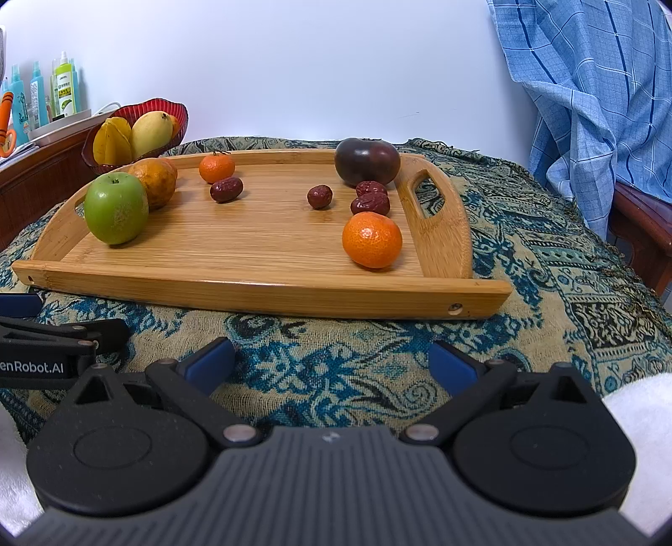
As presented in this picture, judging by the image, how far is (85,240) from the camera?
230 mm

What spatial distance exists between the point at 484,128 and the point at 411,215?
1.814 feet

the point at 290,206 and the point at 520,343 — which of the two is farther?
the point at 290,206

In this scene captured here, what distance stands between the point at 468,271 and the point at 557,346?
8.0 centimetres

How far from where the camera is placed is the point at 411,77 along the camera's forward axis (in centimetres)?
57.6

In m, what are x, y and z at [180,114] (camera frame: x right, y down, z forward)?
(-0.299, -0.303, 0.508)

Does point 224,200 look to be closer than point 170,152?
Yes

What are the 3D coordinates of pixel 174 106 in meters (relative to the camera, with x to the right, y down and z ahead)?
(-0.328, -0.335, 0.526)

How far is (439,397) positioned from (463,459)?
9.9cm

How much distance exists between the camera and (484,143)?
642mm

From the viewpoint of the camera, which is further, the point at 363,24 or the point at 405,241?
the point at 363,24

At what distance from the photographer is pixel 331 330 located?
0.168m

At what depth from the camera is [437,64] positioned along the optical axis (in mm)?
552

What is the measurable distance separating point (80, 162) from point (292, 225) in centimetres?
56.8

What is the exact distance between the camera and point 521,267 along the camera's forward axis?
0.216 metres

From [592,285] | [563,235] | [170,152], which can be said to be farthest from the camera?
[170,152]

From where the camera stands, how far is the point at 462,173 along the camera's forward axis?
411mm

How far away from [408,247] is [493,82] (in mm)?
620

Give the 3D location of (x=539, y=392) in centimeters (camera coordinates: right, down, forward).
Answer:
(5.6, 3.3, 6.6)

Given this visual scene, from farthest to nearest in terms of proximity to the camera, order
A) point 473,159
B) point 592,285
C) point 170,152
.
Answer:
point 473,159 > point 170,152 > point 592,285

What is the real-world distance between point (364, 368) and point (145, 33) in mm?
883

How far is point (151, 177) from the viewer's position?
0.242 metres

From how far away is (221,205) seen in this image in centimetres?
27.6
